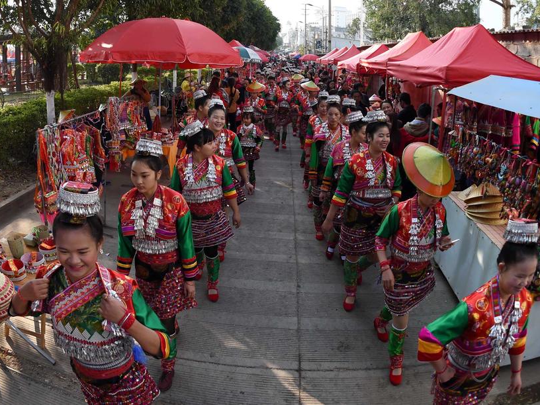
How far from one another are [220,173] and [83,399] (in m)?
2.17

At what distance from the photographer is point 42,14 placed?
1175cm

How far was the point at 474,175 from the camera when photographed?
487cm

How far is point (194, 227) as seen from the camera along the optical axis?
14.8 feet

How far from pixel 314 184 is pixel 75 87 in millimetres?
12919

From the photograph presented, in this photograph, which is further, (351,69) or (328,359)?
(351,69)

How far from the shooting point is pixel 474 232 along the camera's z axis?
455 cm

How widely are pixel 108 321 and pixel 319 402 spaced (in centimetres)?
204

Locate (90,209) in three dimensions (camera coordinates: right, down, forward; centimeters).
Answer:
(-81, 3, 213)

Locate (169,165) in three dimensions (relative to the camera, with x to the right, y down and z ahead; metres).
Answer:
(-1.66, -0.62, 7.83)

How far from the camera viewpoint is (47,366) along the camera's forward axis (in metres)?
3.82

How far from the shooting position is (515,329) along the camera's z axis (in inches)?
97.0

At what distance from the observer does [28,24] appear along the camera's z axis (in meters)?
10.5

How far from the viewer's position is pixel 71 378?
146 inches

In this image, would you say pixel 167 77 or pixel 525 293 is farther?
pixel 167 77

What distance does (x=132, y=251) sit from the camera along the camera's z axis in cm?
349

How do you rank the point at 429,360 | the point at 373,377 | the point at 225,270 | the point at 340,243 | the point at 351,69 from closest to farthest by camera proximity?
the point at 429,360
the point at 373,377
the point at 340,243
the point at 225,270
the point at 351,69

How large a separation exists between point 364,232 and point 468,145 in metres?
1.52

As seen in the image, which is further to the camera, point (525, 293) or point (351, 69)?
point (351, 69)

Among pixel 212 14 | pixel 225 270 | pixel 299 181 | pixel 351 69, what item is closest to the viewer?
pixel 225 270

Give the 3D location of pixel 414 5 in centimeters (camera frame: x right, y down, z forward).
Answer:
(877, -1194, 2833)

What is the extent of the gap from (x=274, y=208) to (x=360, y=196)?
11.6 feet

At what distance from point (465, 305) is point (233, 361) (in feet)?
7.30
